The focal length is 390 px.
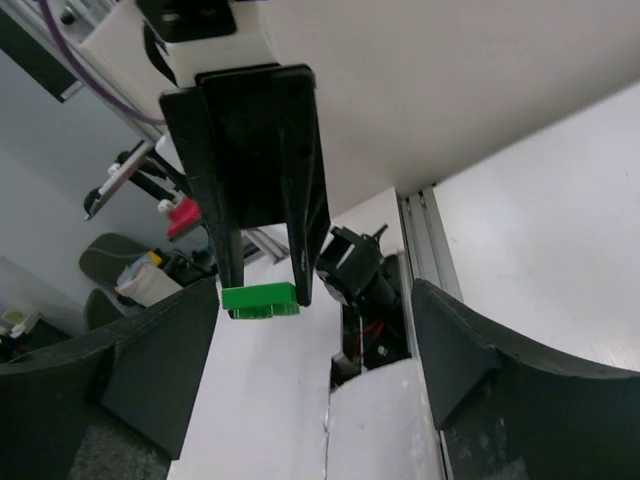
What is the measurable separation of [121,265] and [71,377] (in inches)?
118.28

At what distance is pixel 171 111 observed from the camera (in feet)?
0.662

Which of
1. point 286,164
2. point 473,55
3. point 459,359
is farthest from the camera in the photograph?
point 473,55

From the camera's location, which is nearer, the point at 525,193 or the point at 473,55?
the point at 525,193

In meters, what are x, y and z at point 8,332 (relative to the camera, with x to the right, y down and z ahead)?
(-1.979, 0.589, 2.398)

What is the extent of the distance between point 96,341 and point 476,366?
0.083 metres

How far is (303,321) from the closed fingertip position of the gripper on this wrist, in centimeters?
56.8

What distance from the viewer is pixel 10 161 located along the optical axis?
90.79 inches

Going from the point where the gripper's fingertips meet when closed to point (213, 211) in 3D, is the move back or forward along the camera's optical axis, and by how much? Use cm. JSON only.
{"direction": "forward", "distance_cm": 5.9}

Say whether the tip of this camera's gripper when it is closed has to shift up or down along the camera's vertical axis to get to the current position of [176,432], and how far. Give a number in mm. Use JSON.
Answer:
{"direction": "down", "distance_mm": 37}

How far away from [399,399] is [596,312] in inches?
9.40

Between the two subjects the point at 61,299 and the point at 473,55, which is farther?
the point at 61,299

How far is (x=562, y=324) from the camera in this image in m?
0.424

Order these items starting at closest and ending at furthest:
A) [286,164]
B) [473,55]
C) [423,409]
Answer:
[286,164] → [423,409] → [473,55]

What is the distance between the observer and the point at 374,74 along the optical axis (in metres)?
0.672

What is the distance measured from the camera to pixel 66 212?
251.2 centimetres

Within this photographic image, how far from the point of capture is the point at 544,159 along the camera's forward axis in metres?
0.606

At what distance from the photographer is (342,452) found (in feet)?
1.576

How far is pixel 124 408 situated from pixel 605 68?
0.813 metres

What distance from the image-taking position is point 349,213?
2.757ft

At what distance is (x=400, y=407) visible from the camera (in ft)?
1.536

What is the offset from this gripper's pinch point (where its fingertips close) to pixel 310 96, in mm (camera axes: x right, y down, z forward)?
(-4, -93, 56)

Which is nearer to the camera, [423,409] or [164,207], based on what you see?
[423,409]

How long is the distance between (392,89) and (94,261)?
8.525 ft

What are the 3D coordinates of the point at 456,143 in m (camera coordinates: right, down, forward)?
(0.241, -0.177, 0.738)

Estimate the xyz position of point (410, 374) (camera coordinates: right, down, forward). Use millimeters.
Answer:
(102, 171, 488)

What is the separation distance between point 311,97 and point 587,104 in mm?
675
